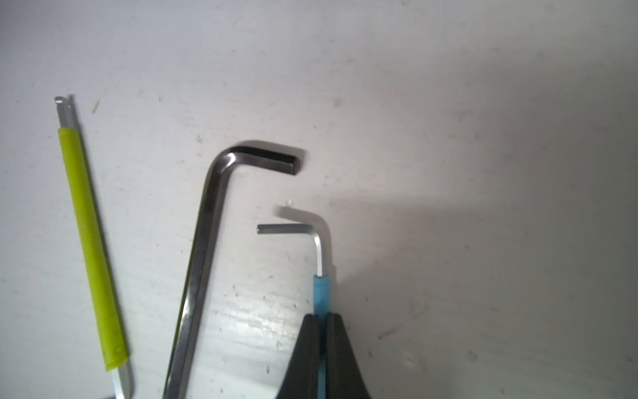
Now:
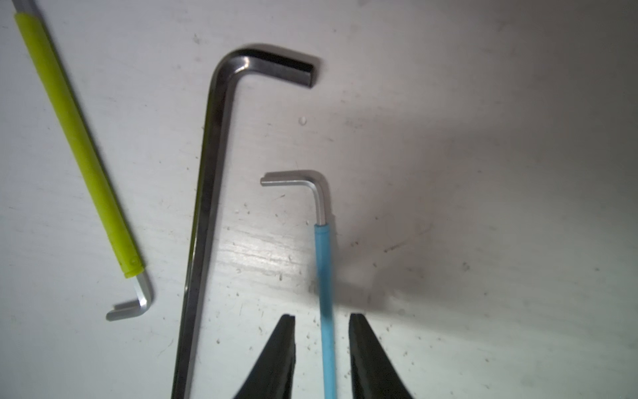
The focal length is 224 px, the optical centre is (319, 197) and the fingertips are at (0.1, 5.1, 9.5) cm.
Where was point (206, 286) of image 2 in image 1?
[188, 379]
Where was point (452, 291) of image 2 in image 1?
[460, 386]
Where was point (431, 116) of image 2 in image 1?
[410, 195]
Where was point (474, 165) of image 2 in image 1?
[460, 241]
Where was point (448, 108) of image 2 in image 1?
[425, 187]
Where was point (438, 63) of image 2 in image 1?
[409, 148]
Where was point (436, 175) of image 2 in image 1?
[423, 252]
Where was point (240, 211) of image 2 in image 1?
[228, 294]
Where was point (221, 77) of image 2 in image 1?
[216, 169]
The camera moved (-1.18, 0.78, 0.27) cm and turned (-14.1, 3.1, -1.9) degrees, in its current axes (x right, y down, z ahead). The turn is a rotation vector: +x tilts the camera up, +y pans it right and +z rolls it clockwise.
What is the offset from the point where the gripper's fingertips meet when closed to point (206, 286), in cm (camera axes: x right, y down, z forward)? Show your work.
Match in image 1: (188, 379)
Lens distortion: small
With the camera's turn undone = (188, 379) rotated by (14.1, -3.1, 1.9) degrees = (187, 301)
Parallax in x = 187 - 206 = -19 px
Pixels from centre = 187 - 319 = -132 px
Depth = (focal length × move right - pixels from centre × move ahead) / parallax = (224 × (-1.18) - (-132) × 0.27) / (-19) = (-264.32 - (-35.64)) / (-19) = -228.68 / (-19) = 12.0 cm
Right of the camera ≈ -6.1 cm
Down from the camera ≈ 4.4 cm
Offset = (right, down, depth) - fingertips = (-6.1, 4.4, 12.0) - (0.1, 5.1, 9.5) = (-6.2, -0.7, 2.5) cm
Between the fingers? no
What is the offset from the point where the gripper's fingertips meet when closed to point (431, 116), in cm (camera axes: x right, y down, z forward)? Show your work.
Match in image 1: (410, 195)
Lens distortion: small
With the camera's turn undone = (410, 195) rotated by (14.1, -3.1, 1.9) degrees = (400, 142)
Parallax in x = 400 - 431 = -31 px
Pixels from centre = 400 - 319 = 81 px
Depth = (focal length × move right - pixels from centre × move ahead) / parallax = (224 × (-1.18) - 81 × 0.27) / (-31) = (-264.32 - 21.87) / (-31) = -286.19 / (-31) = 9.2 cm
Right of the camera ≈ 4.6 cm
Down from the camera ≈ -3.1 cm
Offset = (right, down, depth) - fingertips = (4.6, -3.1, 9.2) - (0.1, 5.1, 9.5) = (4.5, -8.2, -0.3) cm
Between the fingers? no
